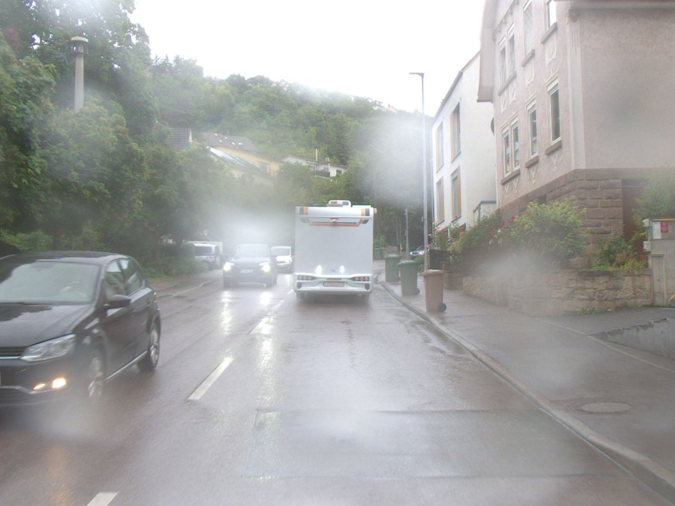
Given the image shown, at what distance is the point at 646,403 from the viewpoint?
23.3 ft

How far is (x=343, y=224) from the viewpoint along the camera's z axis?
20994 mm

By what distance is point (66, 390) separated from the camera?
7.15m

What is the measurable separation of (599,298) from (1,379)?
11620 millimetres

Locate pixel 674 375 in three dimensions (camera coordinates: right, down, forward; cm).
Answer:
(382, 132, 860)

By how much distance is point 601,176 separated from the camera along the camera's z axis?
1837 centimetres

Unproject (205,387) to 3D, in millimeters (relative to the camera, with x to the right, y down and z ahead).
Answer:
(-1452, 1410, 8416)

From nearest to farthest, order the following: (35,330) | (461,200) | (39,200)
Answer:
(35,330) → (39,200) → (461,200)

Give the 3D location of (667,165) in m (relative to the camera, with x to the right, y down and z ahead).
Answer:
(7.25, -1.83, 16.65)

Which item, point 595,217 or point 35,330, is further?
point 595,217

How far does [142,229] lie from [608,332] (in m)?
24.2

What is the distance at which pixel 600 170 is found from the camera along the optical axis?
18.4 meters

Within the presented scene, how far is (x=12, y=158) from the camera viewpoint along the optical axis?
11.9 meters

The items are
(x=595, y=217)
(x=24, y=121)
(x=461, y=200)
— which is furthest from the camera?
(x=461, y=200)

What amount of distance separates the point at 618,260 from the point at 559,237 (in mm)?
1427

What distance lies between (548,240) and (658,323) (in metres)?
3.84

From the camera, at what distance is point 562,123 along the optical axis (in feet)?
63.9

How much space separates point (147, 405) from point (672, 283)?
1155 cm

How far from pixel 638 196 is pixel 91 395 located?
14.5 m

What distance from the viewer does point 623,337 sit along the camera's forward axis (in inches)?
478

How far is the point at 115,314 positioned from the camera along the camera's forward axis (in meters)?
7.88

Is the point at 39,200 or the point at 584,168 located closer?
the point at 584,168
